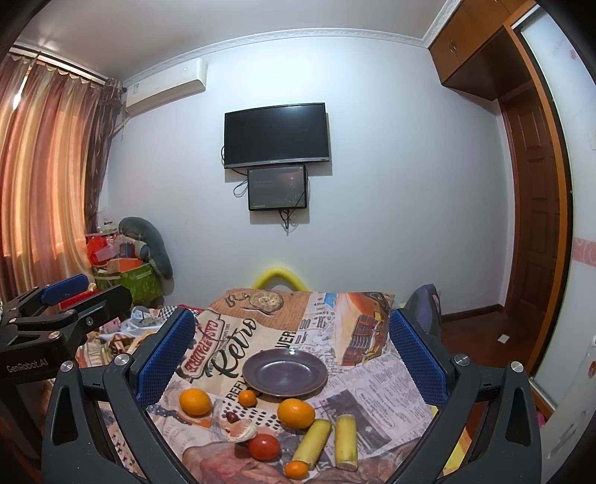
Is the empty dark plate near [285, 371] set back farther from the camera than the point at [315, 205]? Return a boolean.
false

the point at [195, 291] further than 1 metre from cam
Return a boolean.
true

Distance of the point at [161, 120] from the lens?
roughly 1.56 metres

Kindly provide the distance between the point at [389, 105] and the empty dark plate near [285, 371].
roughly 1.79 metres

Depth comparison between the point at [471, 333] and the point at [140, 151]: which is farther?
the point at [140, 151]

